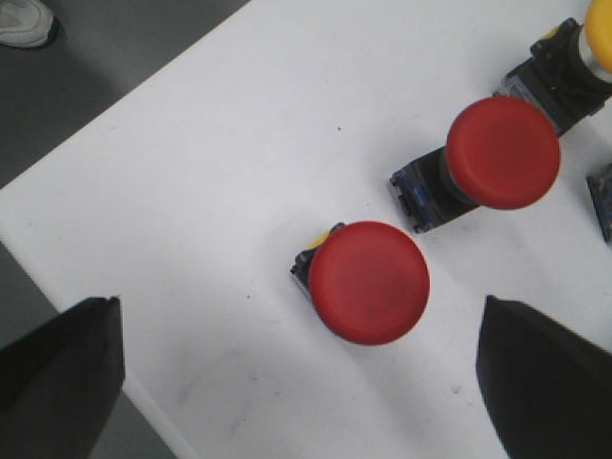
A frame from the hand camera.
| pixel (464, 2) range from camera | 0.26m |
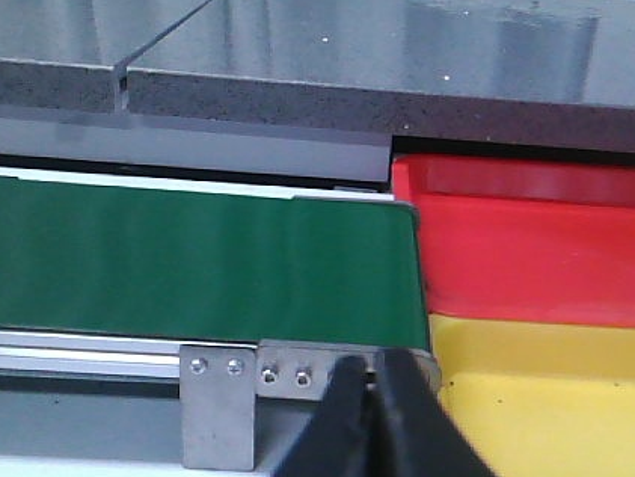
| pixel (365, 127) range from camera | 0.61m |
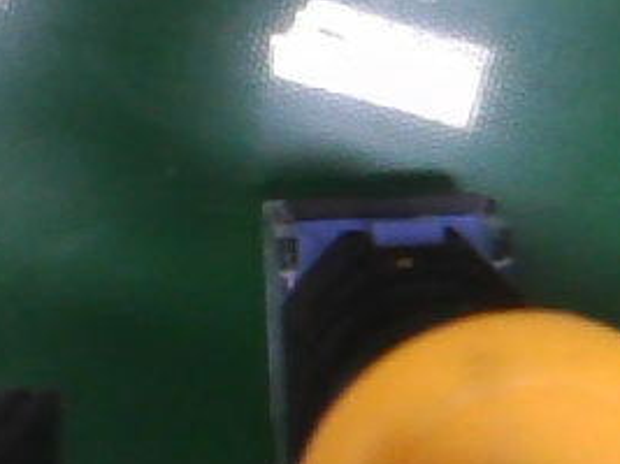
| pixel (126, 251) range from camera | 0.16m |
